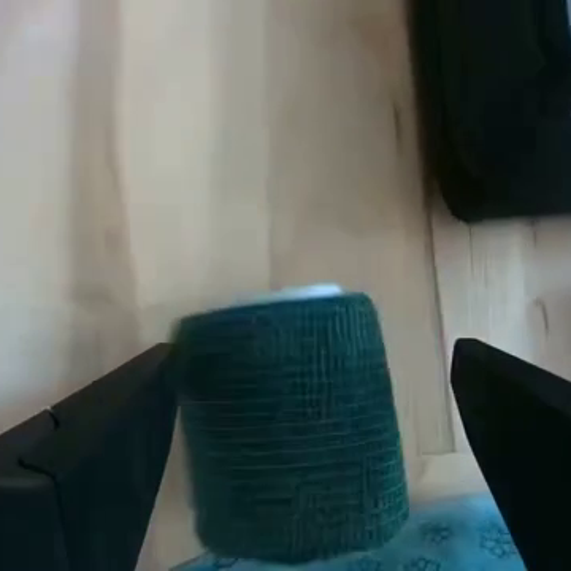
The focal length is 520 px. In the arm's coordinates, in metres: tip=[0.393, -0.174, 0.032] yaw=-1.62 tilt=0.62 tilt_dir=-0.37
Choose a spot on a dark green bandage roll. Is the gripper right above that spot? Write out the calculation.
Dark green bandage roll: at (291, 403)
Going straight down, the gripper lands at: (331, 370)
Gap right in the image ≈ -0.010 m
Gap up in the image ≈ -0.007 m
Image right, in the arm's axes = (cos(yaw), sin(yaw)) = (cos(-1.62), sin(-1.62)) = (-0.049, -0.999)
Image up, in the arm's axes = (-sin(yaw), cos(yaw)) = (0.999, -0.049)
Move = gap right × image right + gap up × image up = -0.010 × (-0.049, -0.999) + (-0.007) × (0.999, -0.049) = (-0.007, 0.010) m
Goal = tip + move = (0.393, -0.174) + (-0.007, 0.010) = (0.386, -0.164) m
Distance to move = √((-0.007)² + 0.010²) = 0.012 m
Lined up (within 0.02 m)? 0.012 < 0.02, so yes
